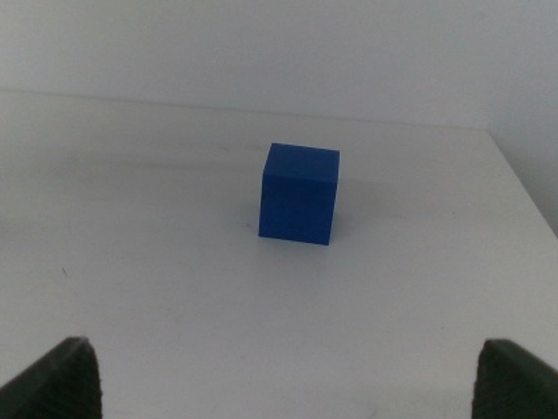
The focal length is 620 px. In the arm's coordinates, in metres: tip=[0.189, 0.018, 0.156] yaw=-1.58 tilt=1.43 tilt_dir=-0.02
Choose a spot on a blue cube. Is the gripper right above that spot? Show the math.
Blue cube: pixel (302, 168)
Where the gripper would land: below the image
Error right in the image ≈ 0.029 m
Error up in the image ≈ 0.303 m
Image right, in the arm's axes = (cos(yaw), sin(yaw)) = (cos(-1.58), sin(-1.58)) = (-0.009, -1.000)
Image up, in the arm's axes = (-sin(yaw), cos(yaw)) = (1.000, -0.009)
Move = error right * image right + error up * image up = 0.029 * (-0.009, -1.000) + 0.303 * (1.000, -0.009) = (0.303, -0.032) m
Goal = tip + move = (0.189, 0.018) + (0.303, -0.032) = (0.492, -0.014) m
Distance to move = sqrt(0.303^2 + (-0.032)^2) = 0.305 m
Lined up (within 0.02 m)? 0.305 >= 0.02, so no
